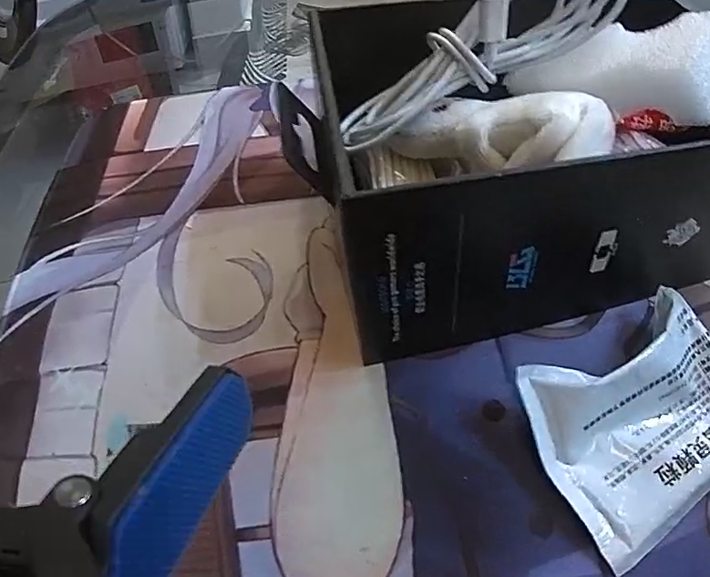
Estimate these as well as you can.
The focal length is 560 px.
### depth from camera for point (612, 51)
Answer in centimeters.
16.4 centimetres

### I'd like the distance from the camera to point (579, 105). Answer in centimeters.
15.4 centimetres

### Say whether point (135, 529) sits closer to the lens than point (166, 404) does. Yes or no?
yes

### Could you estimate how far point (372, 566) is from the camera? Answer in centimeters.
14.5 centimetres

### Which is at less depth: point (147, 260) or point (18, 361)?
point (18, 361)

